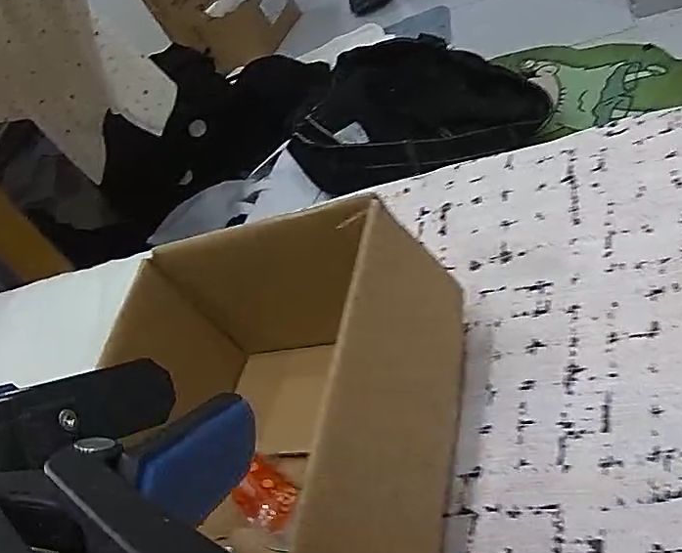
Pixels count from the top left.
Distance (the surface at [583, 358], the surface at [520, 531]): 91 mm.
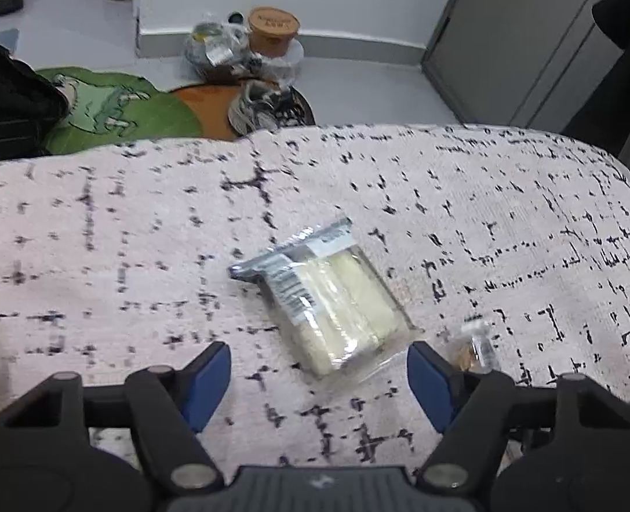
Distance (the surface at [546, 287], the surface at [472, 105]): 1098 mm.
